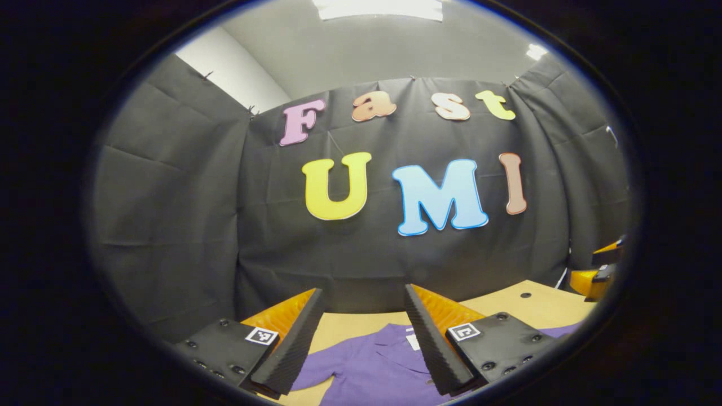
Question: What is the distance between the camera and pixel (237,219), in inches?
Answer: 40.2in

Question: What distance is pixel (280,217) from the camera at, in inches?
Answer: 36.5in

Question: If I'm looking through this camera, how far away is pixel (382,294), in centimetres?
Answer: 72.6cm

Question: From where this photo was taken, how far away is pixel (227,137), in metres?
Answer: 1.004m

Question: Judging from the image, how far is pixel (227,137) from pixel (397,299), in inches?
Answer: 64.4in

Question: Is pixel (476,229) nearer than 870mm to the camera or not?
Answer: yes

